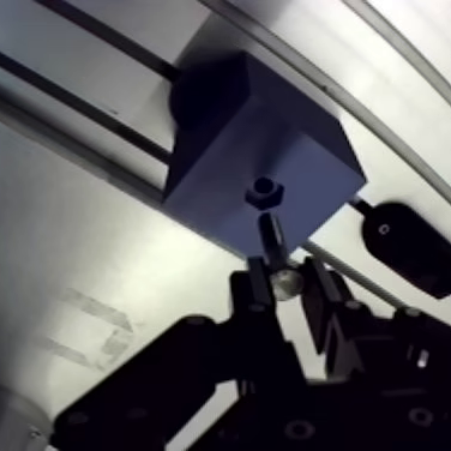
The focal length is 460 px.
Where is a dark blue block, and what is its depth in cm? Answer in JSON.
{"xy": [257, 132], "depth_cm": 20.5}
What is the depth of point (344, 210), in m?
0.313
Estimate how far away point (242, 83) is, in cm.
21.2
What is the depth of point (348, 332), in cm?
12.2
